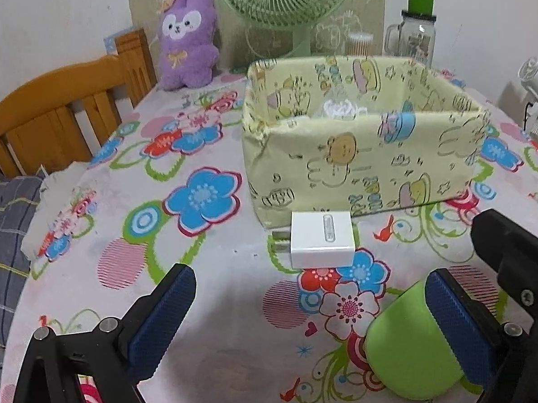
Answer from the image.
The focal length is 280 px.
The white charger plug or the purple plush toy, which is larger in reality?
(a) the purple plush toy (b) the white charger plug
a
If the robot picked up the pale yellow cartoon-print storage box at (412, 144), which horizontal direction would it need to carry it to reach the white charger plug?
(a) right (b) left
b
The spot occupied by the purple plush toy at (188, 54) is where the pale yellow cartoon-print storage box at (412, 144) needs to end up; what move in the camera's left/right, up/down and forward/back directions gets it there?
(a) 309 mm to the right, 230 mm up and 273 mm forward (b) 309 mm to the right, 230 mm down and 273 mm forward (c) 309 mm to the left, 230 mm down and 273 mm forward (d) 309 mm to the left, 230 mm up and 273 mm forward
d
